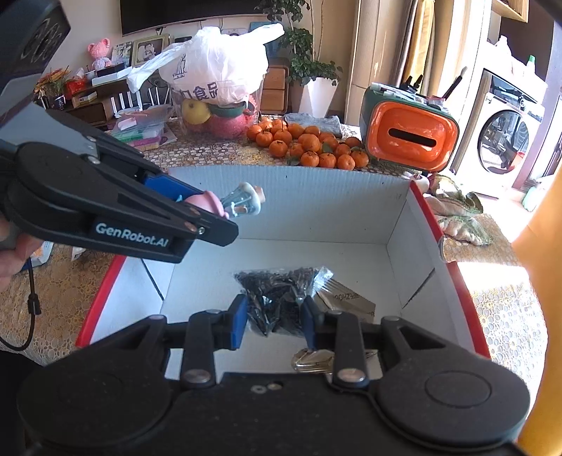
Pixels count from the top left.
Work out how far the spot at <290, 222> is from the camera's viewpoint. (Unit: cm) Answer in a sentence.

The spot at <290, 222> has a depth from the camera of 31.1 cm.

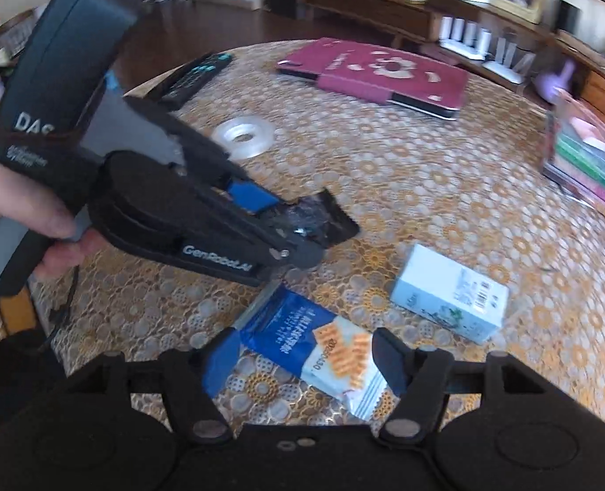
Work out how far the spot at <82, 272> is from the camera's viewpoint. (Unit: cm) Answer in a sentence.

The spot at <82, 272> has a depth from the camera of 22.8 cm.

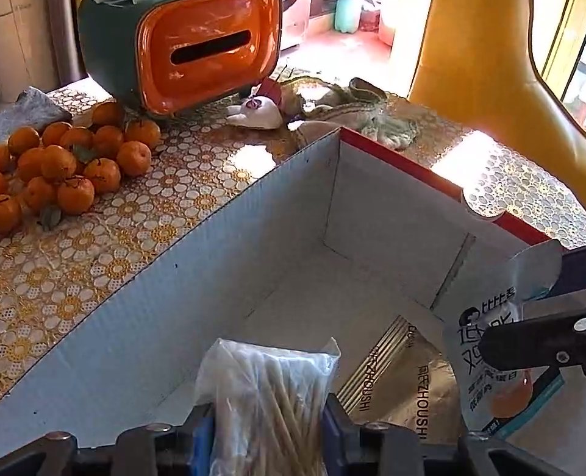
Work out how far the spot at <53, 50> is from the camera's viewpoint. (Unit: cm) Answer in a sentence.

The spot at <53, 50> has a depth from the camera of 129.5 cm.

